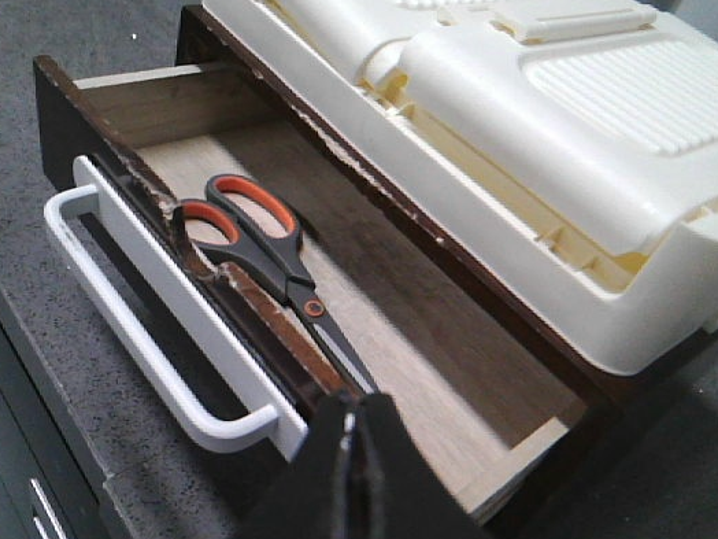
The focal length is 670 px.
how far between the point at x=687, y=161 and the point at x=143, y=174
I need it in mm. around 237 mm
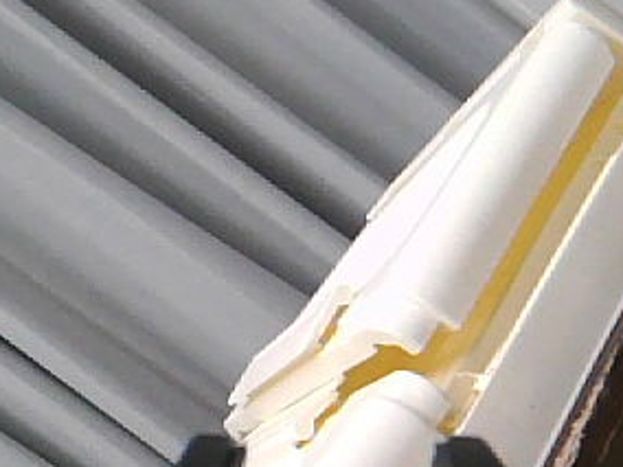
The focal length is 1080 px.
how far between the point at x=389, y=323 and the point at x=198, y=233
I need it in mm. around 557 mm
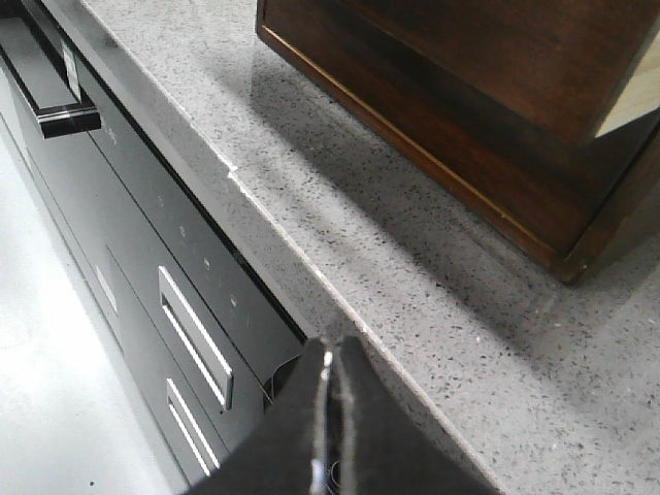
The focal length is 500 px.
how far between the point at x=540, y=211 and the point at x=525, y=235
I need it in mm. around 18 mm
